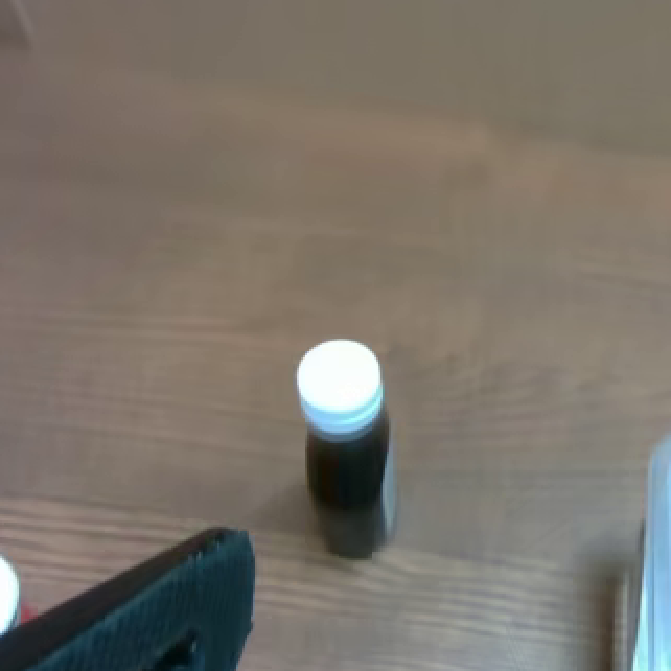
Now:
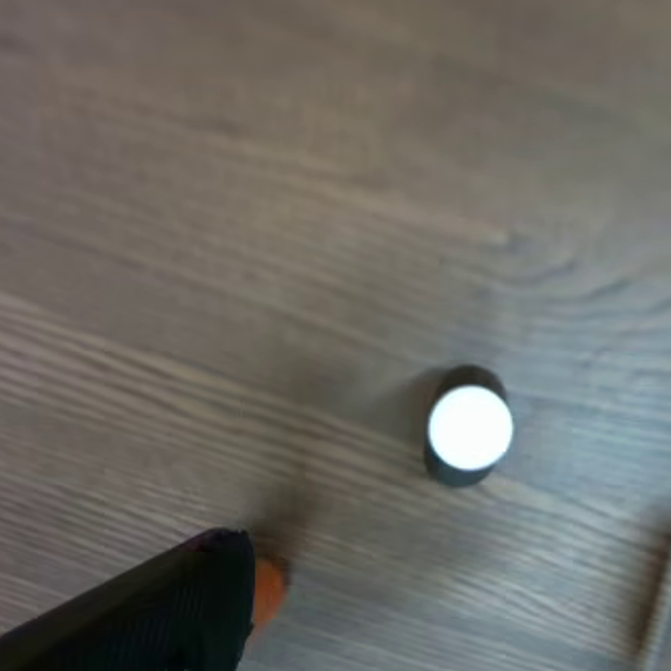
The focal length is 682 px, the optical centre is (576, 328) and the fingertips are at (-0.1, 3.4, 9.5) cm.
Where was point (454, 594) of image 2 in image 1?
out of view
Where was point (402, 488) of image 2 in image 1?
[302, 582]
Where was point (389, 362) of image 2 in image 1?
[281, 465]
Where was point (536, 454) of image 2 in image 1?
[445, 523]
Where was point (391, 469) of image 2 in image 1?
[289, 564]
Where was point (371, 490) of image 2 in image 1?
[266, 589]
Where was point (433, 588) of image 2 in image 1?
out of view
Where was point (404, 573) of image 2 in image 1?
out of view
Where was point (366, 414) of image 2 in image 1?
[261, 517]
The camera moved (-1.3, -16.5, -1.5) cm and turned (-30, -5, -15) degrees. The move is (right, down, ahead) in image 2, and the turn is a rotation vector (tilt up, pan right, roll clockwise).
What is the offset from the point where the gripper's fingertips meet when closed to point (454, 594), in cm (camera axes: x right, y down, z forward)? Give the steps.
Same point in image 1: out of view, so can't triangulate
Depth ≈ 33.7 cm
Right of the camera = (x − centre x) × depth ÷ focal length = (454 − 576) × 33.7 ÷ 682 = -6.0 cm
Down from the camera = (y − centre y) × depth ÷ focal length = (594 − 328) × 33.7 ÷ 682 = 13.1 cm
From the fingertips = (right, down, depth) − fingertips = (-6.0, 13.1, 33.7) − (-0.1, 3.4, 9.5) = (-5.9, 9.7, 24.2) cm
Between the fingers? no
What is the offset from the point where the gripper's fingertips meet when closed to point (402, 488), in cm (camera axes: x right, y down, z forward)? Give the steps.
Same point in image 1: (302, 582)
Lens distortion: small
Without the rotation = (302, 582) rotated by (30, 5, 15) degrees = (368, 147)
Parallax in y = 147 − 488 = -341 px
Pixels from centre = 147 − 328 = -181 px
Depth = (focal length × move down − pixels from centre × move ahead) ÷ parallax = (682 × (-16.5) − (-181) × (-1.5)) ÷ (-341) = (-11253 − 271.5) ÷ (-341) = -11524.5 ÷ (-341) = 33.8 cm
Right of the camera = (x − centre x) × depth ÷ focal length = (402 − 576) × 33.8 ÷ 682 = -8.6 cm
Down from the camera = (y − centre y) × depth ÷ focal length = (488 − 328) × 33.8 ÷ 682 = 7.9 cm
From the fingertips = (right, down, depth) − fingertips = (-8.6, 7.9, 33.8) − (-0.1, 3.4, 9.5) = (-8.5, 4.5, 24.3) cm
Between the fingers? no
